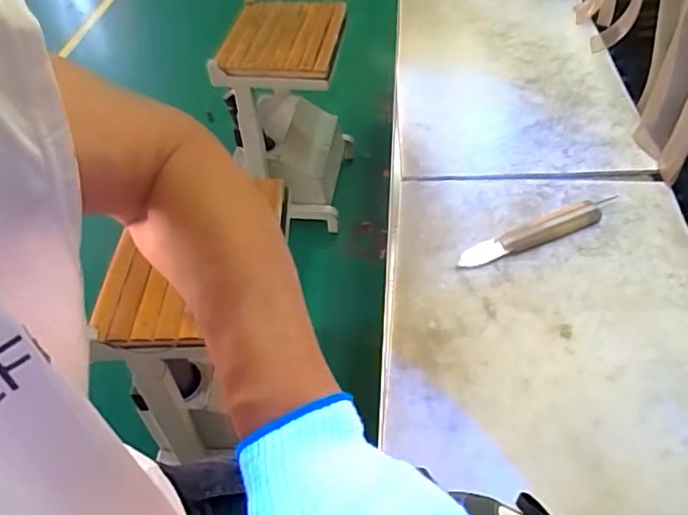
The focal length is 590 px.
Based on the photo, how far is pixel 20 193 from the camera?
284 mm

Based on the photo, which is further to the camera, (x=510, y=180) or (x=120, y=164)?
(x=510, y=180)

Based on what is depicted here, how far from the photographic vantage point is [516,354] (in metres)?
0.521

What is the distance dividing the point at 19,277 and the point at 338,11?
1.256m

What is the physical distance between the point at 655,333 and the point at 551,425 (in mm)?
137

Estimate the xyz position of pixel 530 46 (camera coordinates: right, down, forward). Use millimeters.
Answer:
(280, -317, 881)

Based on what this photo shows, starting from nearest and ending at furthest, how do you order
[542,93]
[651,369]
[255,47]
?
[651,369] < [542,93] < [255,47]

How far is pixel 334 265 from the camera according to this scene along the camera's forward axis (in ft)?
5.456

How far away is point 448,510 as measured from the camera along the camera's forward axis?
0.943 ft

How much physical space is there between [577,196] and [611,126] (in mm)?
155

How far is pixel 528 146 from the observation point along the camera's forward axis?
0.713m

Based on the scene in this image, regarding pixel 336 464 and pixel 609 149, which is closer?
pixel 336 464

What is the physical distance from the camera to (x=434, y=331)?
54.0cm

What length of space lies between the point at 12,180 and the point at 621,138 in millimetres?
674

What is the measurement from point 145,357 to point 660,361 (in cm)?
70.7

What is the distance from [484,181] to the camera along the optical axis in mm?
676

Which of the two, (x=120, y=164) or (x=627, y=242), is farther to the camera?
(x=627, y=242)

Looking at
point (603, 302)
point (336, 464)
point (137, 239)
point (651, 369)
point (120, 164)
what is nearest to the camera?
point (336, 464)

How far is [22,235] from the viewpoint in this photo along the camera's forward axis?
29.9 cm

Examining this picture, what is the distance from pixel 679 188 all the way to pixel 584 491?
0.435 meters

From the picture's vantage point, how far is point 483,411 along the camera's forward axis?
48.2cm

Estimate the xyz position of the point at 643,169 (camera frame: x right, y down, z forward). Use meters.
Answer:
(0.345, -0.102, 0.675)

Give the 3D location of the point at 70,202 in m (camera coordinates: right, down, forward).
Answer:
(-0.147, -0.029, 0.315)
